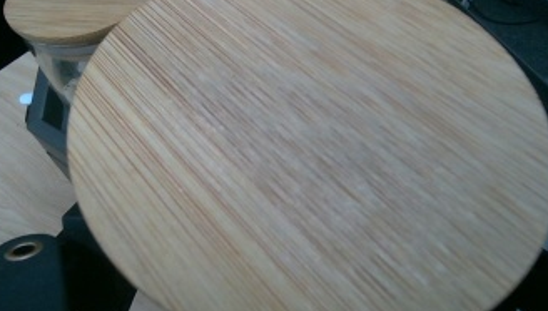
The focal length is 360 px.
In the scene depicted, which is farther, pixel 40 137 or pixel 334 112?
pixel 40 137

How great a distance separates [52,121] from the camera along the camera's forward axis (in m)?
0.209

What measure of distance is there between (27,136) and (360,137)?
1.358 feet

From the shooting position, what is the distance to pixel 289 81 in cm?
7.2

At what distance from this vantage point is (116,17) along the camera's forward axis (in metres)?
0.145

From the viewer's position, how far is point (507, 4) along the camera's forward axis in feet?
5.461

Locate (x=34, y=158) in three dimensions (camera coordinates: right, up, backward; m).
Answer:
(-0.246, -0.003, -0.355)

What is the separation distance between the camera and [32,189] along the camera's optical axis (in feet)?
1.091

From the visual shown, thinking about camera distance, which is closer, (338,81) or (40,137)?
(338,81)

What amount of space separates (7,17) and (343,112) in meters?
0.156

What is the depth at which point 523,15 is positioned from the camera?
5.277 ft

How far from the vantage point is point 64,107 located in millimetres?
223

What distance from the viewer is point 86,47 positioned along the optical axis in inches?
5.72

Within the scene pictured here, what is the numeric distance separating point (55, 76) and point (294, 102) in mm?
142

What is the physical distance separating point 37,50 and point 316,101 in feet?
0.461

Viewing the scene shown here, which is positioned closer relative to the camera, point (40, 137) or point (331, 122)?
point (331, 122)

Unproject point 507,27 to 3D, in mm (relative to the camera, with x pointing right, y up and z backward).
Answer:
(964, 532, -1557)
